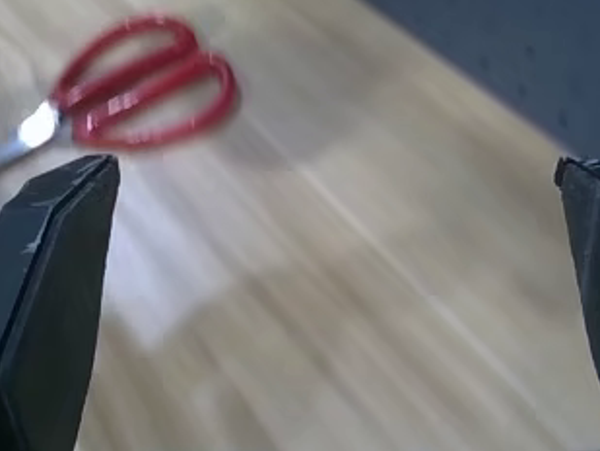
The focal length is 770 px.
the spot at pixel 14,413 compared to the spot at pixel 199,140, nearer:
the spot at pixel 14,413
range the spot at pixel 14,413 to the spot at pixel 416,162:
28 centimetres
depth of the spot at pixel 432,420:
27 centimetres
